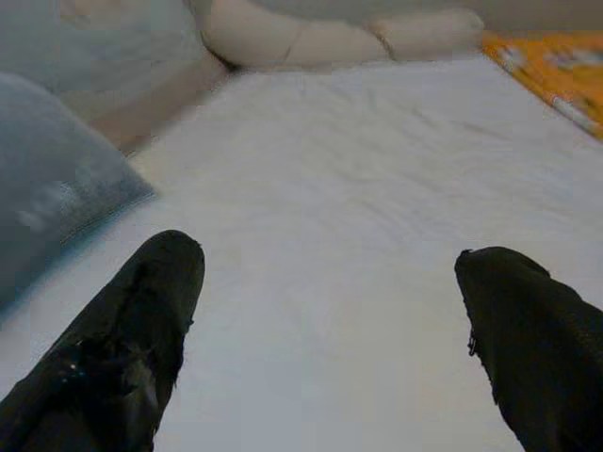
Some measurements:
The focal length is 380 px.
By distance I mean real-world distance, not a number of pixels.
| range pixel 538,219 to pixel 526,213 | 1.5 centimetres |
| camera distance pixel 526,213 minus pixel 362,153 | -15.9 centimetres |
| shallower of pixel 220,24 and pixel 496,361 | Pixel 496,361 |
